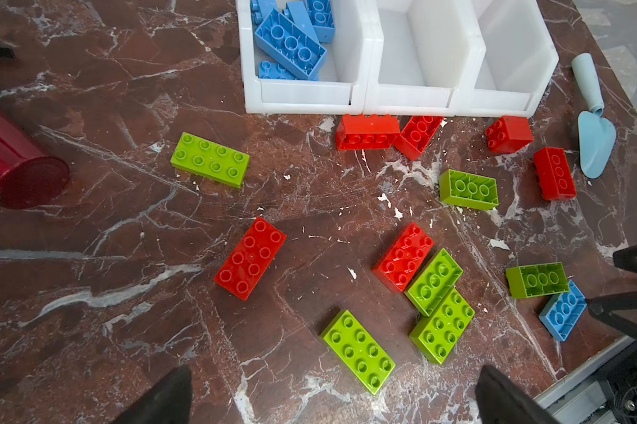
[request] Is the containers at <395, 99> found to the left or right of the red lego at <251, 257> in this wrist-cam image?
1) right
2) left
[reply] 1
[request] Tell me whether the containers at <395, 99> needs to go down or up in the image to reach the red lego at <251, 257>.
1) down
2) up
[reply] 1
